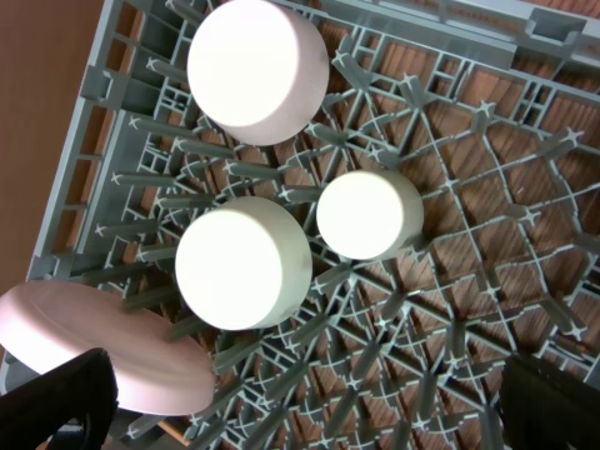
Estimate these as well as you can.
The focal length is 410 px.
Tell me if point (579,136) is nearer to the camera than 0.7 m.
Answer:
Yes.
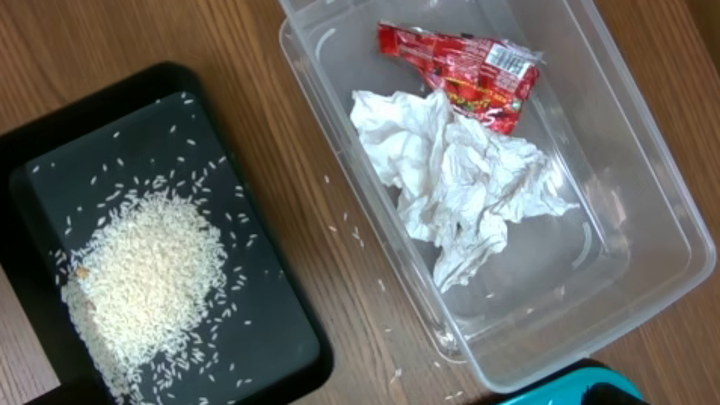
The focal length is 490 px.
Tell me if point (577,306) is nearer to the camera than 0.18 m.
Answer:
No.
